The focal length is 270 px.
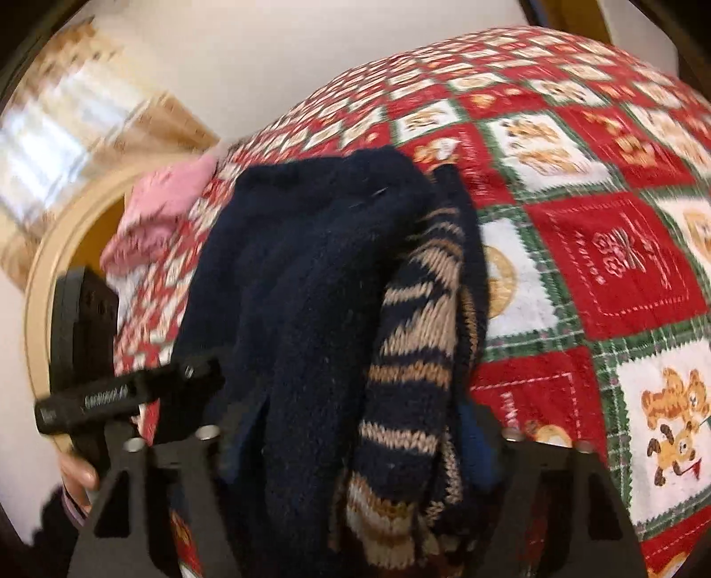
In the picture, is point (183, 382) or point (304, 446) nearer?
point (304, 446)

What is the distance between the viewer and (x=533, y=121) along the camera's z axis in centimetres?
17.1

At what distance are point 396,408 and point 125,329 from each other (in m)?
0.902

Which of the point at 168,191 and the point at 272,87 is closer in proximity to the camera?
the point at 168,191

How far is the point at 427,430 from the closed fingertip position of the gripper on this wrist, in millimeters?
58

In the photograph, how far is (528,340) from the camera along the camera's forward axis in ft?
0.341

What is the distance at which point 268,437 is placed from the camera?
0.078 metres

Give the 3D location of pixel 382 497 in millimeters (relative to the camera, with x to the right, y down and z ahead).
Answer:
(8, 58, 68)

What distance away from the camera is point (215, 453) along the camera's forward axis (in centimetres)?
6.1

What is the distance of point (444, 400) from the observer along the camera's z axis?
8.0 centimetres

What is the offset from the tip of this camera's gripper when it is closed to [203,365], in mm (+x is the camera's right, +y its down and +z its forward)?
(-89, -3, 6)

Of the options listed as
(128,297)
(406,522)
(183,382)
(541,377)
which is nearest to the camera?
(406,522)

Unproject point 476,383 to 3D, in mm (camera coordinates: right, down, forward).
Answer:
(51, 34, 108)

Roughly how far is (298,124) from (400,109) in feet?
1.429

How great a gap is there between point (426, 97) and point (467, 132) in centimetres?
15.5

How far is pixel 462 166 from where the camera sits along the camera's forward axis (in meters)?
0.186

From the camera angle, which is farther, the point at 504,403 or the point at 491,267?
the point at 491,267

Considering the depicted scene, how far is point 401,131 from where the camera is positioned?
0.268 meters

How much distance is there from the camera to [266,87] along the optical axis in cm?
133.7

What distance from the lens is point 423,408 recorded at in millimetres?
78

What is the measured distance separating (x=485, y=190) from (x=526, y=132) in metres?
0.095

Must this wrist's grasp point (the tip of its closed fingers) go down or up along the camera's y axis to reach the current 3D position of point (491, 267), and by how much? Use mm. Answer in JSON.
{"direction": "up", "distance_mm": 57}

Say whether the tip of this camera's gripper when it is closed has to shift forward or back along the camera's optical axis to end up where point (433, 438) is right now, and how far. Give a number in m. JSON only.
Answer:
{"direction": "back", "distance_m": 0.056}

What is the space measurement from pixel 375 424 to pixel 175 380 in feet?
0.379

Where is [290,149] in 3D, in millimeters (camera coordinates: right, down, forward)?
(-138, -322, 485)

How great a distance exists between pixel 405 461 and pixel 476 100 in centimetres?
34.7

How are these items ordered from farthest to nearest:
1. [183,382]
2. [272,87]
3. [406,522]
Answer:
[272,87]
[183,382]
[406,522]
